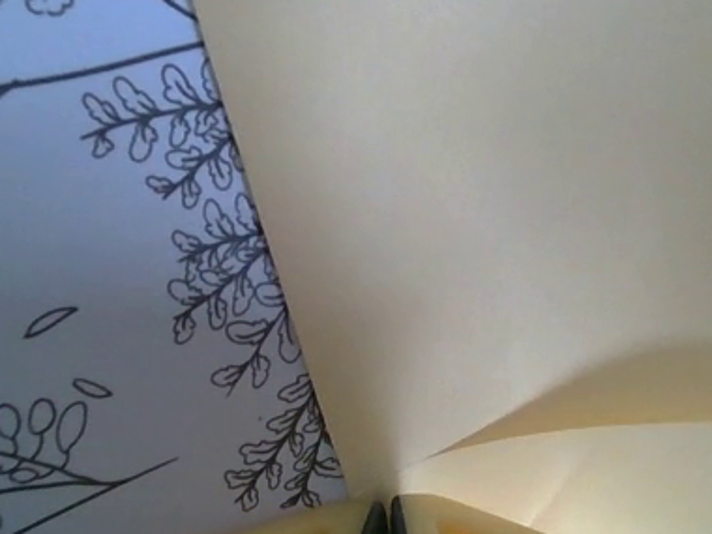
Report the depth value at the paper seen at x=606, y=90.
roughly 9.4 cm
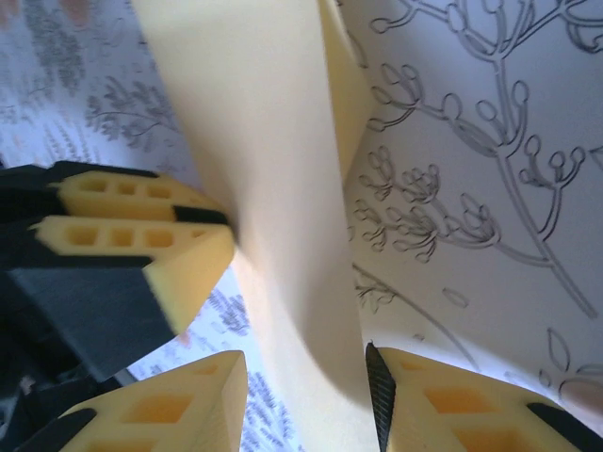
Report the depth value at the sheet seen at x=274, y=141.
roughly 11.9 cm
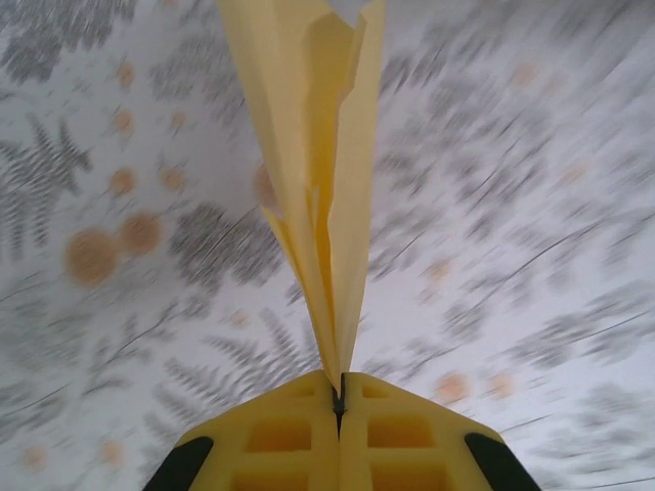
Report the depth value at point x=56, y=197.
roughly 28.3 cm
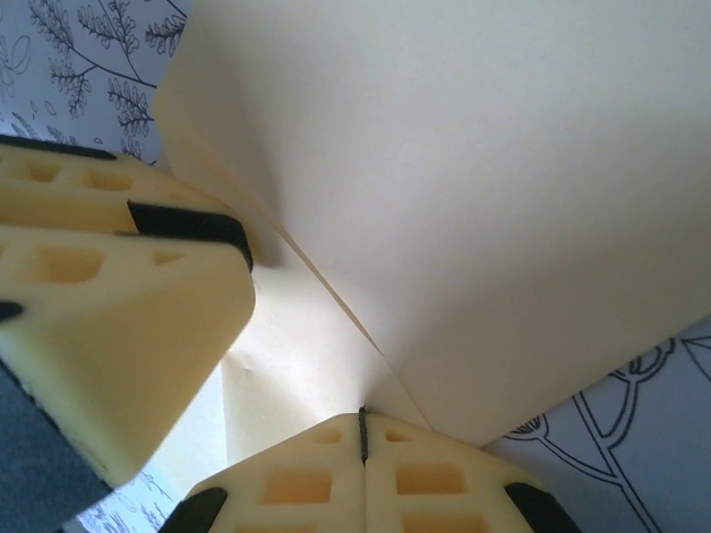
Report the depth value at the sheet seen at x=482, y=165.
roughly 6.2 cm
